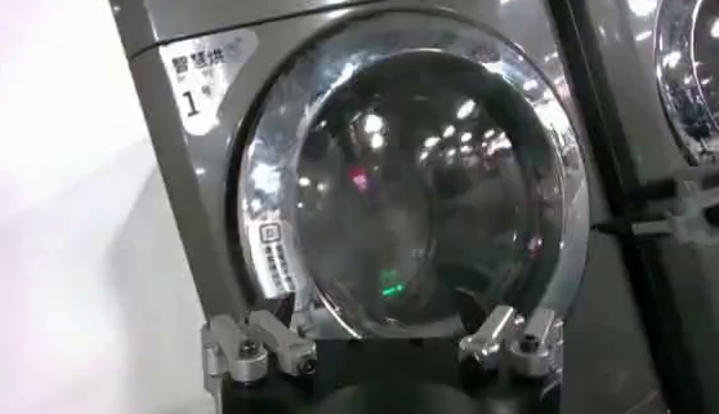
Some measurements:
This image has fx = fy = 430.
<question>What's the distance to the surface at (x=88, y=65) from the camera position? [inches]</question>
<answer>About 49in.</answer>
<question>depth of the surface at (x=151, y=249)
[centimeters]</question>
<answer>Maybe 128cm.</answer>
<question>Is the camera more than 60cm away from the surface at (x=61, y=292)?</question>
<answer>Yes.</answer>
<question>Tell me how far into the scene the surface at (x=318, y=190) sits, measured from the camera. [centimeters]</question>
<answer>The surface at (x=318, y=190) sits about 60cm away.</answer>
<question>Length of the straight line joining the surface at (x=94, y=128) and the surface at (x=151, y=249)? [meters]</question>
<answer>Close to 0.40m.</answer>
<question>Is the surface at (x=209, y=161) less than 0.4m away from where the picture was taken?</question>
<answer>No.</answer>
